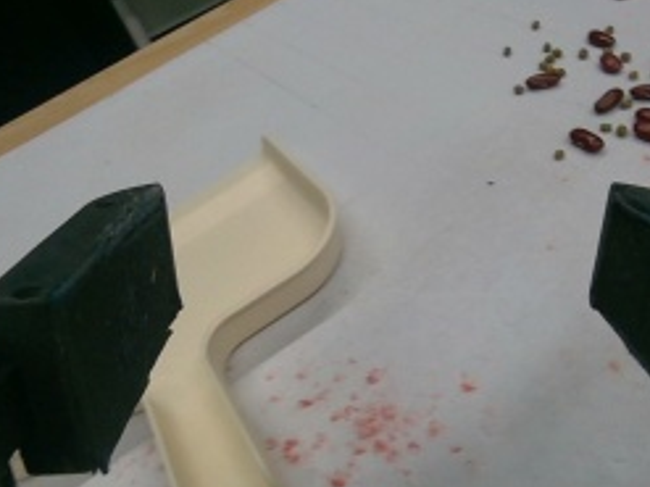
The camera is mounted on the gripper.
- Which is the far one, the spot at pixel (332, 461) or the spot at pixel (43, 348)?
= spot at pixel (332, 461)
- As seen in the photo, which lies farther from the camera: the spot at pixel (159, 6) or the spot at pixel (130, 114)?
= spot at pixel (159, 6)
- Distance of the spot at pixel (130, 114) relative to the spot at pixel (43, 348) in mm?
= 337
